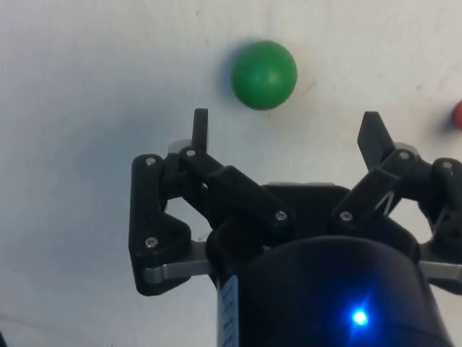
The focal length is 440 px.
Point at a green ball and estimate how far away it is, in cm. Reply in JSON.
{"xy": [263, 76], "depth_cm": 27.4}
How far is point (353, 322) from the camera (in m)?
0.10
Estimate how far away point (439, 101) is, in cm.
33.5
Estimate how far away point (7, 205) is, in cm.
38.1
